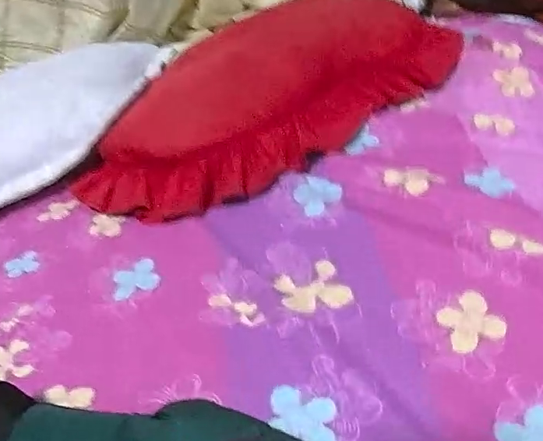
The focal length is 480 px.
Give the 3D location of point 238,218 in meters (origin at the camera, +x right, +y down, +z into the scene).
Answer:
(-0.024, -0.001, 0.351)

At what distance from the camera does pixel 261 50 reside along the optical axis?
0.431 m

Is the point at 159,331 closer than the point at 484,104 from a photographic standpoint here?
Yes

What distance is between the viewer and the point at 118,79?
53.7 cm

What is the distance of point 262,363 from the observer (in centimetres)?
24.4

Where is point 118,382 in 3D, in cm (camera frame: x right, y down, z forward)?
(-8.8, 9.3, 25.4)

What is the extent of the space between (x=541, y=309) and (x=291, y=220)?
0.176 meters

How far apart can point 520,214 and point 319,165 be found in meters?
0.155

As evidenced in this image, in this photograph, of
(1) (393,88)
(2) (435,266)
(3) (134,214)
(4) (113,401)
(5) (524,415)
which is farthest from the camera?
(1) (393,88)

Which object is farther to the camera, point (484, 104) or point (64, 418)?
point (484, 104)

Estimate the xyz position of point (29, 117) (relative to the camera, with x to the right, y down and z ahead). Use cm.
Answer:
(-26.2, -13.2, 48.8)

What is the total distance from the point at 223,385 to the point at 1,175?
0.381m

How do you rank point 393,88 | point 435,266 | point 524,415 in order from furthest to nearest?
point 393,88 → point 435,266 → point 524,415

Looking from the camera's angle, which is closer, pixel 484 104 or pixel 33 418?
pixel 33 418

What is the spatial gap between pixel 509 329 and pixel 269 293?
0.142 m

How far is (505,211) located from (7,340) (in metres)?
0.367

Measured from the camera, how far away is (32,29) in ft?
2.376

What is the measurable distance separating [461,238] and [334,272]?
0.084m

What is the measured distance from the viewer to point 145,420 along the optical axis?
19.8 cm

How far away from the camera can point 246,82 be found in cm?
40.7

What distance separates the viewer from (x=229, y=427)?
186 mm

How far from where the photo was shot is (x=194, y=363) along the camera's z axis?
0.254m

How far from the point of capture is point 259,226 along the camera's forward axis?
1.114 ft
